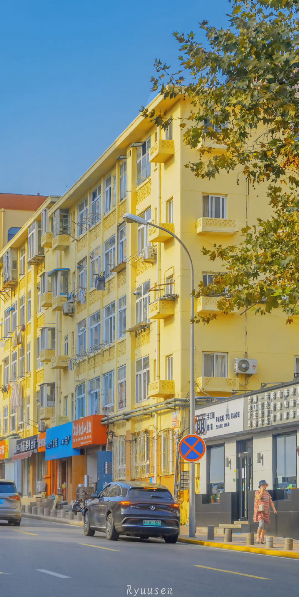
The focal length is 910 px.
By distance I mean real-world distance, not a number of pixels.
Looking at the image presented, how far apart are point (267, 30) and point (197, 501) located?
66.9 feet

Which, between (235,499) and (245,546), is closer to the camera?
(245,546)

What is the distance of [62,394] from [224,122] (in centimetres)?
3649

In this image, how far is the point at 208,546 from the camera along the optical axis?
21781 mm

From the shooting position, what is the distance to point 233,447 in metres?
29.4

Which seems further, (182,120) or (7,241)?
(7,241)

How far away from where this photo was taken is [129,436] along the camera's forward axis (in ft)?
128

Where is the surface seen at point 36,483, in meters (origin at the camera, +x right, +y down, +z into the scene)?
(-6.86, 11.28, 55.06)

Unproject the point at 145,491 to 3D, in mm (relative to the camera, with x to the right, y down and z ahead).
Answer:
(-103, 4599, 21516)

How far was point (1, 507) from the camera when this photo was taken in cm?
2903

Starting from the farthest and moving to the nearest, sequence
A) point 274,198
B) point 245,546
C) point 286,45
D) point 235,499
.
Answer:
point 235,499 > point 245,546 > point 274,198 > point 286,45

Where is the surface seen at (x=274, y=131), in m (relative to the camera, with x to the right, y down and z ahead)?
(2.21, -2.97, 16.03)

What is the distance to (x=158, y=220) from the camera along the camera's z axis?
120 ft

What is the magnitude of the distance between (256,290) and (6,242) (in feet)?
182

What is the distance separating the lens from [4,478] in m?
65.2

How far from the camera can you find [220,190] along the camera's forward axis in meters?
35.3

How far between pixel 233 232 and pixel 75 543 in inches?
680

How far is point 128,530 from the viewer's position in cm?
2095

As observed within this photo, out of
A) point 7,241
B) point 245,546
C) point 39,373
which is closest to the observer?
point 245,546

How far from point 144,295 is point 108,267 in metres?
5.50

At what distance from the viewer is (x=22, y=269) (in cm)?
6300

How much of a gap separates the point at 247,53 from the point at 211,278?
20.8 metres

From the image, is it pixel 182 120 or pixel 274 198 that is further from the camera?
pixel 182 120
